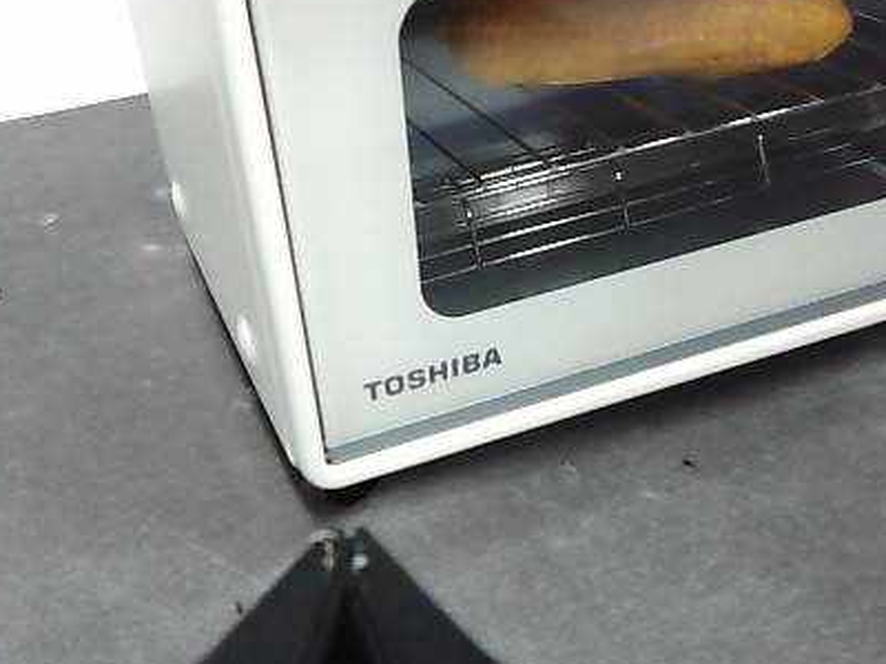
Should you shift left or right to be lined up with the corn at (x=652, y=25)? right
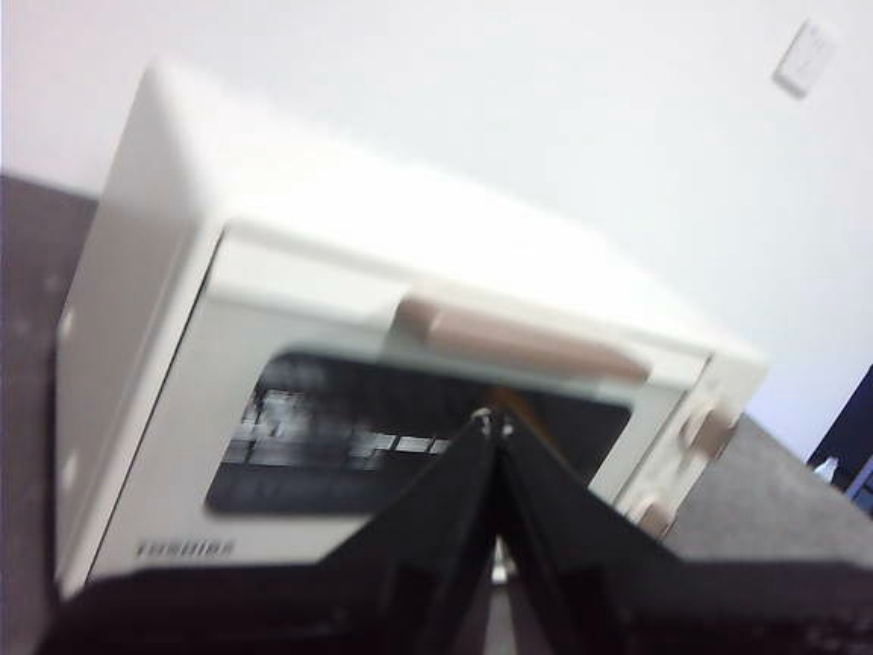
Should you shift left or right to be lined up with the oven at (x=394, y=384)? left
